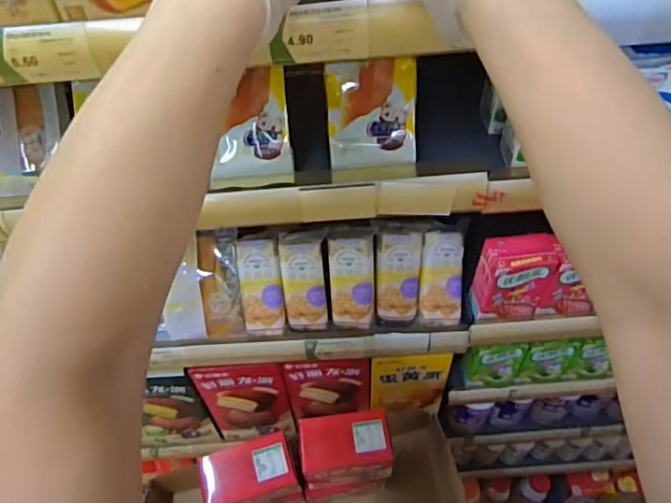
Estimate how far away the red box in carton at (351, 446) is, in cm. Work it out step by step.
Opposite edges: (299, 446), (392, 446)
True size ≈ 11.3 cm
Size in the image = 392 - 299 = 93 px
Focal length ≈ 530 px
Distance from the camera = focal length * true size / size in the image = 530 * 11.3 / 93 = 64.4 cm
